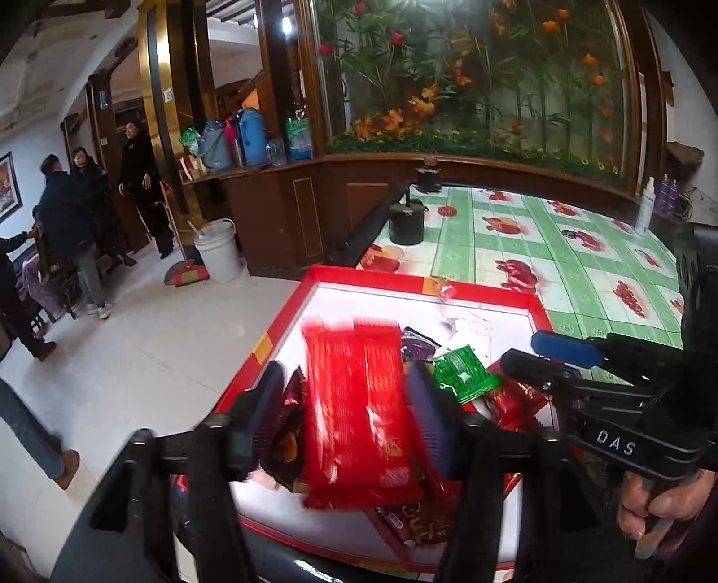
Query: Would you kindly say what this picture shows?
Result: A black gripper is holding red wrapped packets over a red-rimmed white box of wrapped items, in a room with several people in the background.
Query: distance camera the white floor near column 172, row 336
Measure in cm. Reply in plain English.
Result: Maybe 140.6 cm.
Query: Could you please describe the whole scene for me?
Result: In the foreground, black gripper jaws hold shiny red packets above a white box with a red rim that contains other colourful wrapped items. Beside it is a table with a fruit-patterned covering, and behind that is a large glass panel showing plants and orange and red flowers. On the left, several people in dark clothes are gathered on a pale floor near a wooden counter, a white bucket and a broom with a dustpan.
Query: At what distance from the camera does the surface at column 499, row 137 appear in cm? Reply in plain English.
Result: 103.6 cm or so.
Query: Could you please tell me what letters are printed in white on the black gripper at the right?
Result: The white letters on the black gripper read "DAS".
